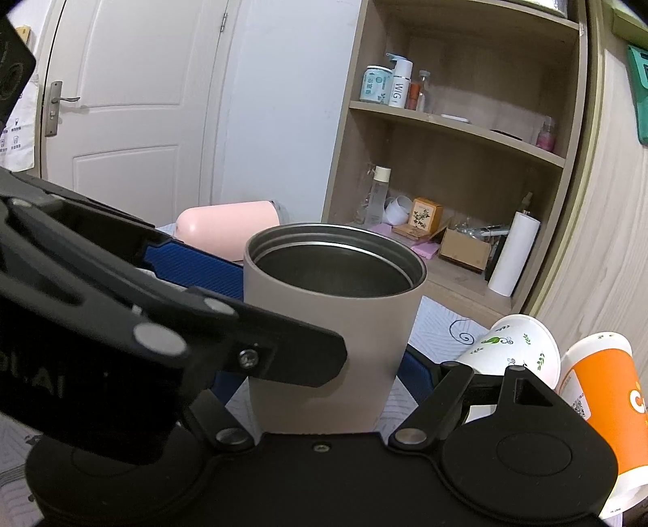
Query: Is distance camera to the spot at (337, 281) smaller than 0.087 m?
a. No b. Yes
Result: a
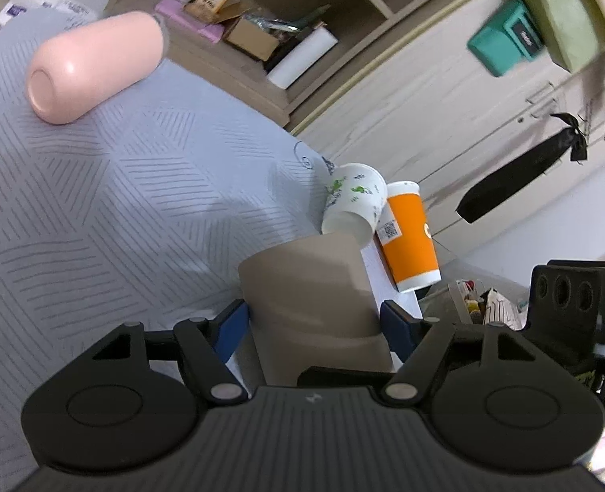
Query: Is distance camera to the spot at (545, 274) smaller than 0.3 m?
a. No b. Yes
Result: b
